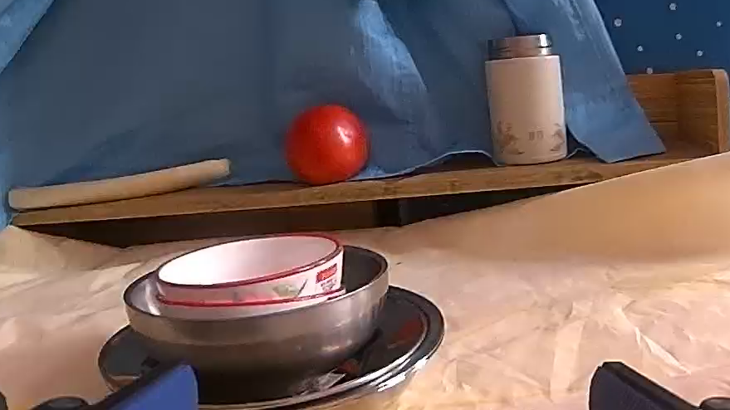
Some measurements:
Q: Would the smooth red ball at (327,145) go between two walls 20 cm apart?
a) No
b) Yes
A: b
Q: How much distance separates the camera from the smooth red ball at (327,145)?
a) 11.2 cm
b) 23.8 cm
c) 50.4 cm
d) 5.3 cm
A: c
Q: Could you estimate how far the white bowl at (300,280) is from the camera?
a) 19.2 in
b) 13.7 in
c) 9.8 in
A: c
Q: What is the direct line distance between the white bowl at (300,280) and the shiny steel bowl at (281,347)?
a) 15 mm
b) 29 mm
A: b
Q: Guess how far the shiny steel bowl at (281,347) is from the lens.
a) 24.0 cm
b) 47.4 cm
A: a
